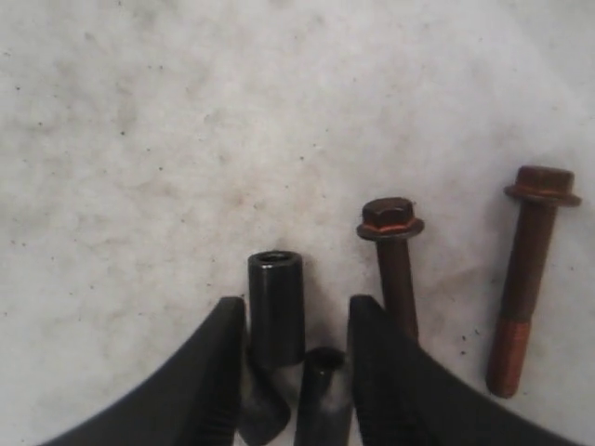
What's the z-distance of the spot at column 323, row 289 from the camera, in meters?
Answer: Approx. 0.155 m.
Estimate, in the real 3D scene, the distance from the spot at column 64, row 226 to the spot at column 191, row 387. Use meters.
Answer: Approx. 0.108 m.
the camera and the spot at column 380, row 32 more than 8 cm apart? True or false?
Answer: True.
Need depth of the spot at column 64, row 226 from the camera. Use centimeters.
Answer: Approx. 15.9 cm.
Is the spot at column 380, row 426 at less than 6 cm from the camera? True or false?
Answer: False.
